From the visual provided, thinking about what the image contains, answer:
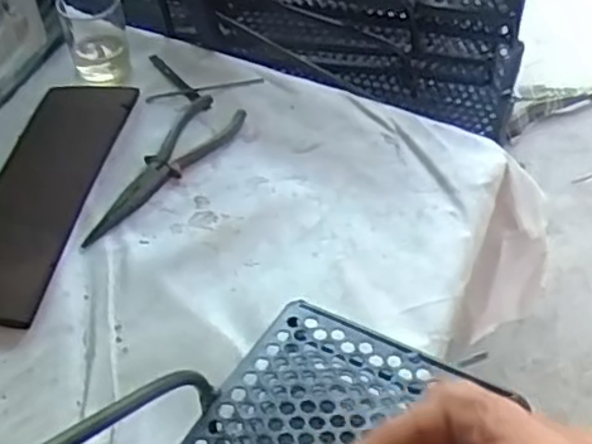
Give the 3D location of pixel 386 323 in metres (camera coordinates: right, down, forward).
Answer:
(0.063, 0.071, 0.539)

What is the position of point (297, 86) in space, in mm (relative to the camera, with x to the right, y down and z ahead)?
(1, -127, 721)

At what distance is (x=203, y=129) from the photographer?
680 mm

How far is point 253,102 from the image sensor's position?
27.84 inches

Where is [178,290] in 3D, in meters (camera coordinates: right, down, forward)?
(-0.086, 0.050, 0.560)

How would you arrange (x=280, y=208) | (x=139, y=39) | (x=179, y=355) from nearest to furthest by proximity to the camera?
(x=179, y=355) < (x=280, y=208) < (x=139, y=39)

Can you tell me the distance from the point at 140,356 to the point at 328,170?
0.226 meters

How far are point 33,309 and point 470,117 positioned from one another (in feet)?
1.845

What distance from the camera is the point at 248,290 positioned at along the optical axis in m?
0.559

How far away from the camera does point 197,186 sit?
632 millimetres

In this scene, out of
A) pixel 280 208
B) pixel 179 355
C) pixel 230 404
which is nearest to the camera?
pixel 230 404

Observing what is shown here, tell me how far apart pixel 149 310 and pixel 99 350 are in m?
0.045

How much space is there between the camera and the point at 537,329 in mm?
1196

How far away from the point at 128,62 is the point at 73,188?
0.159 meters

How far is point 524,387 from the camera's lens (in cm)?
113.6

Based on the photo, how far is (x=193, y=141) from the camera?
662 millimetres

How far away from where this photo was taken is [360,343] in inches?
17.33

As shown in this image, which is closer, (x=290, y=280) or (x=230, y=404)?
(x=230, y=404)

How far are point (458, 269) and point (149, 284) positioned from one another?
9.04 inches

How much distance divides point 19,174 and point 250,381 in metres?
0.338

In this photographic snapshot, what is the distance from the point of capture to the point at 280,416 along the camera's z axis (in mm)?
403

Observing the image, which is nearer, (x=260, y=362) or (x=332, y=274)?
(x=260, y=362)

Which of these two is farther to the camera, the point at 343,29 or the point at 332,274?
the point at 343,29
